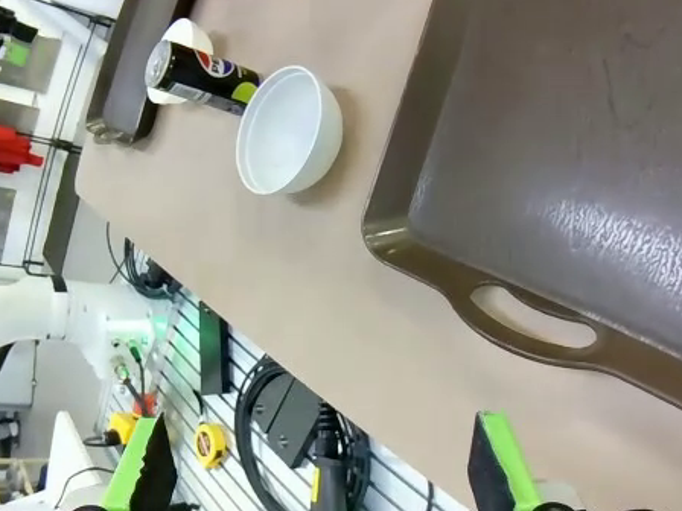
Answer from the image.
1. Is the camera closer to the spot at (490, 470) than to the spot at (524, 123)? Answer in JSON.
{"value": true}
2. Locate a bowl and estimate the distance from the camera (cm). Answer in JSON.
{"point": [291, 128], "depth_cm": 51.6}
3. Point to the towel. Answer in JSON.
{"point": null}
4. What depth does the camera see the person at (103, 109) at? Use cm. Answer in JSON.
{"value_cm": null}
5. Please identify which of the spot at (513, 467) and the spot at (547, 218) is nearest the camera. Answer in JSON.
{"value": "spot at (513, 467)"}
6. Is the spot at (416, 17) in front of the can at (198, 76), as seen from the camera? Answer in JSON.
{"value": true}
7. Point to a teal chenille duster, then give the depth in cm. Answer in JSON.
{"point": null, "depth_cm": null}
